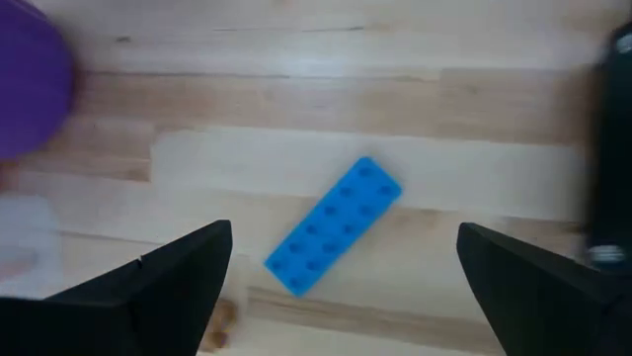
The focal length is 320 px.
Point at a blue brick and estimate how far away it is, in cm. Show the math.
Position in the image: (365, 192)
Endpoints: (279, 280), (385, 172)
Apparent size = sqrt((385 - 279)**2 + (280 - 172)**2) = 151 px
True size ~ 9.7 cm
Depth = focal length * true size / apparent size = 320 * 9.7 / 151 = 20.6 cm
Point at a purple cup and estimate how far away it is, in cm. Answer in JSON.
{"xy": [36, 58], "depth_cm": 19.8}
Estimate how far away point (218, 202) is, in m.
0.225
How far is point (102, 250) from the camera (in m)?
0.243
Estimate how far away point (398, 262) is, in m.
0.205
